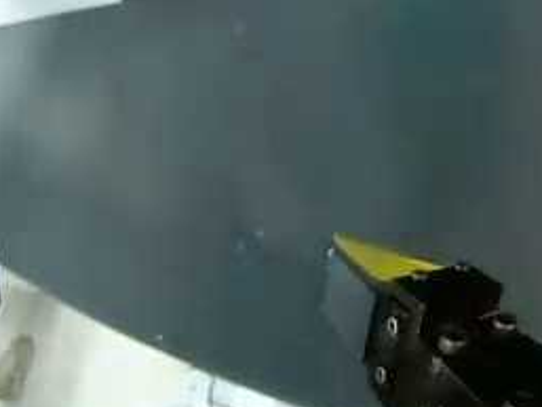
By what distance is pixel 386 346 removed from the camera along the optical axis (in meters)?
0.090

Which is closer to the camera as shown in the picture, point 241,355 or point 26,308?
point 241,355

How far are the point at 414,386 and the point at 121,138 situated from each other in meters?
0.397

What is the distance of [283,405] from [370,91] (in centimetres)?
79.7

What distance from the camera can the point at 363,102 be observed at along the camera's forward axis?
1.049ft

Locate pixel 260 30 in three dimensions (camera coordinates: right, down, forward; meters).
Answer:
(-0.006, -0.153, 0.378)

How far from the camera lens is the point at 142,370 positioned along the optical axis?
47.71 inches

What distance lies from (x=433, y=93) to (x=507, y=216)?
3.98 inches

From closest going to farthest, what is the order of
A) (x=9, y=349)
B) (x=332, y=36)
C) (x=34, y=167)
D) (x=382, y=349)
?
(x=382, y=349) → (x=332, y=36) → (x=34, y=167) → (x=9, y=349)

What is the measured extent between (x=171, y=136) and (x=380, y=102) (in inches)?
7.43

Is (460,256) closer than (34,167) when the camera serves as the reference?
Yes

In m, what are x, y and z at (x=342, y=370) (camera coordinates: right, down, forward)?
(0.051, 0.111, 0.281)

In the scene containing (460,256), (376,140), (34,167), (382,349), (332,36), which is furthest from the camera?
(34,167)

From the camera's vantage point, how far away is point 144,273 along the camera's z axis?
369mm

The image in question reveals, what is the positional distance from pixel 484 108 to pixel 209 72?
242mm

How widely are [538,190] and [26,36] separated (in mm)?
687

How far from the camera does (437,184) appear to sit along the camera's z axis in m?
0.283

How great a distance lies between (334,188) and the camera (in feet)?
1.034

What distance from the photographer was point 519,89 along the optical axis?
0.267 meters

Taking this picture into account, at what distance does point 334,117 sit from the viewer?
328mm

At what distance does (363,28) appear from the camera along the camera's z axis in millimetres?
332

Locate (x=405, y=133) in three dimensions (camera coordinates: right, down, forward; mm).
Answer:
(95, -43, 300)

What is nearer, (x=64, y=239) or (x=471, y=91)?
(x=471, y=91)
